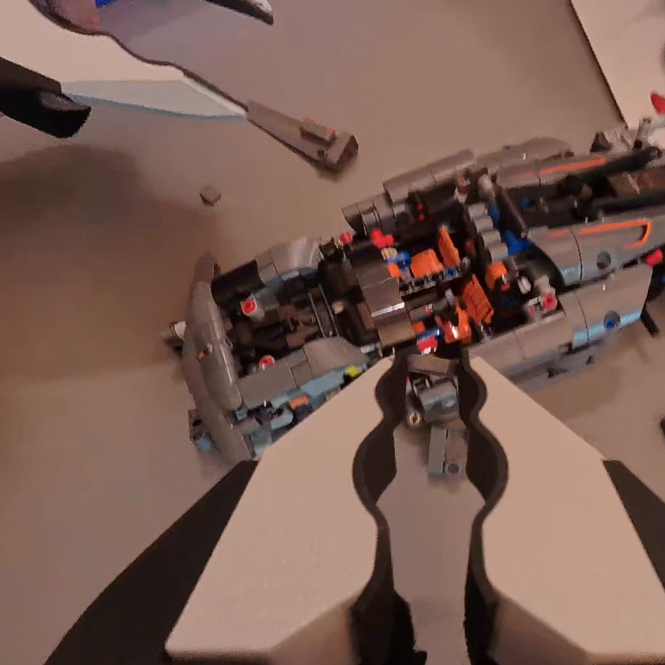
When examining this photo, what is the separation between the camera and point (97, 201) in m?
0.358

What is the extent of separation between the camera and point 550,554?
67 mm

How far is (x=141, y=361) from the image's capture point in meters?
0.296

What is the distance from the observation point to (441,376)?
0.728ft

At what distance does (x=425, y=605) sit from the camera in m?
0.207

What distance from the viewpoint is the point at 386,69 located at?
0.381 metres

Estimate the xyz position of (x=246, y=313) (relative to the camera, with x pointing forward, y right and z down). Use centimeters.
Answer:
(25.6, -3.6, -0.5)

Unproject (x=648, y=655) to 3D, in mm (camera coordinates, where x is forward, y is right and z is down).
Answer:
(51, 38, 39)

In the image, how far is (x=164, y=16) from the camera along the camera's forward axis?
17.29 inches

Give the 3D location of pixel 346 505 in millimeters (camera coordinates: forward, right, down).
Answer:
(82, 3, 29)

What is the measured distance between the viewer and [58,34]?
0.758 ft

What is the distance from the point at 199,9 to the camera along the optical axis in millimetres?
438
